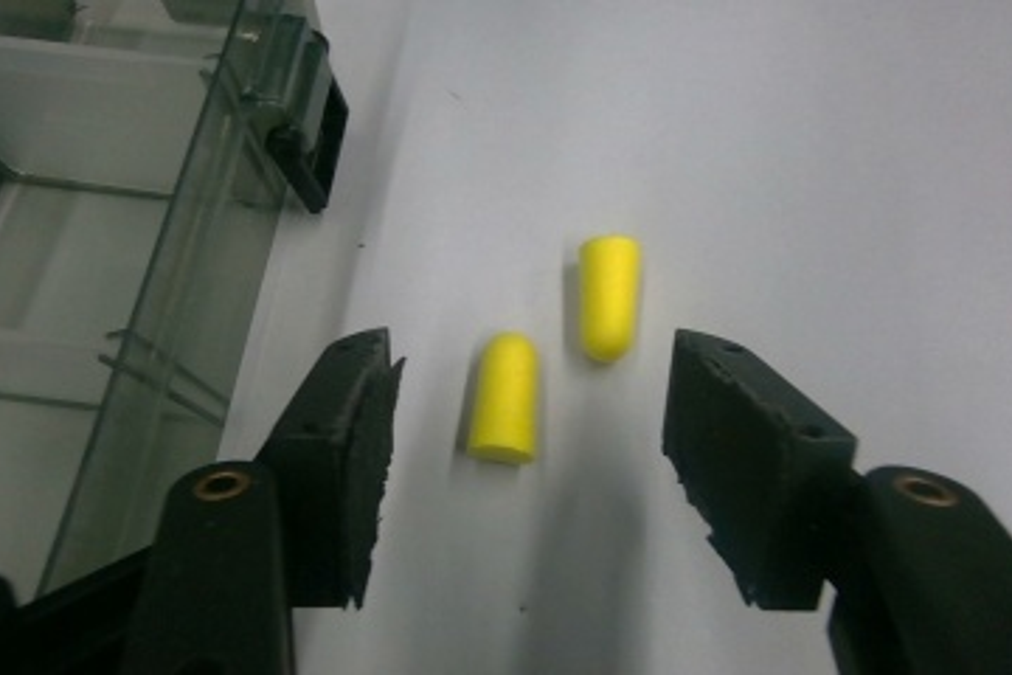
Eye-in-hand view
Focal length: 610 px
### How long is the yellow earplug at (501, 426)? A rough figure will do.
1 in

### Checking: how far is the yellow earplug at (501, 426) from my camera right now? A rough figure will do.
4 in

